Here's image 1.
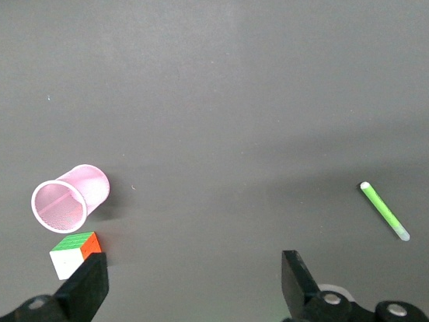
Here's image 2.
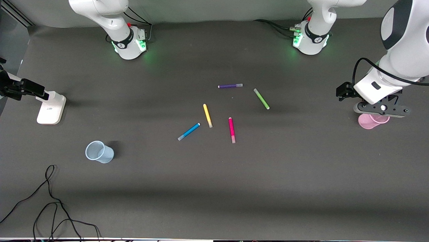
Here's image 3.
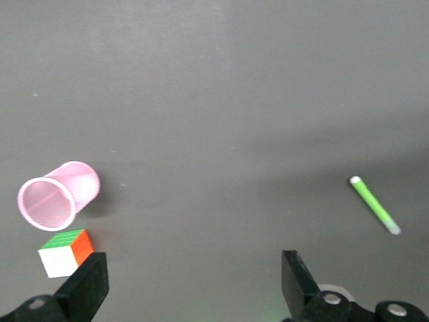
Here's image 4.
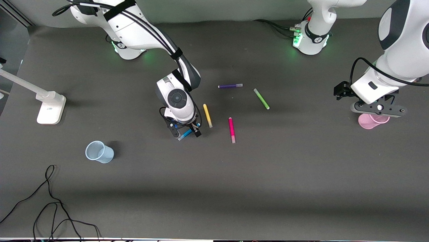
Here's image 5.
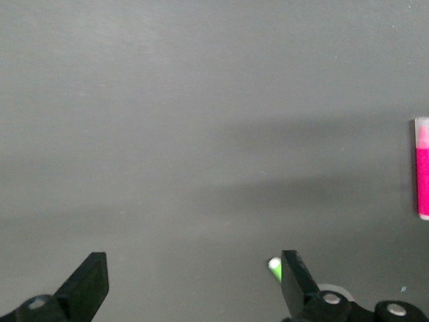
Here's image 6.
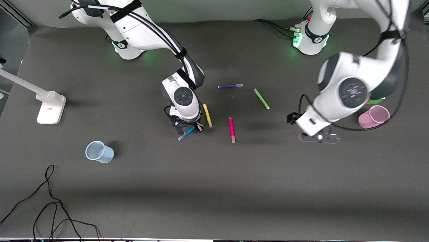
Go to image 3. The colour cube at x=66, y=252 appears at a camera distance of 52.6 cm.
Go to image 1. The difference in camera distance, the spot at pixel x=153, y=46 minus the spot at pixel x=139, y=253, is -11.5 cm.
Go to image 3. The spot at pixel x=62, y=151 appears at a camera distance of 53.6 cm.
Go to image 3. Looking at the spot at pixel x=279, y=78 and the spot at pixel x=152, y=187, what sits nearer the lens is the spot at pixel x=279, y=78.
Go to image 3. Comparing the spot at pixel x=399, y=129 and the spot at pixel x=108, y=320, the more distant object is the spot at pixel x=108, y=320.
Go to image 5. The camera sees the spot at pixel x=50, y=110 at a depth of 35.7 cm.
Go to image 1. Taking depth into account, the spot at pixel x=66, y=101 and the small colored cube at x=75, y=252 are 26.5 cm apart.
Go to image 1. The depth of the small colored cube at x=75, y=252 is 52.9 cm.
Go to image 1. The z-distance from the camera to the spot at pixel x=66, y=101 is 51.6 cm.
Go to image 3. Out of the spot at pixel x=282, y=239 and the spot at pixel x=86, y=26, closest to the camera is the spot at pixel x=86, y=26.
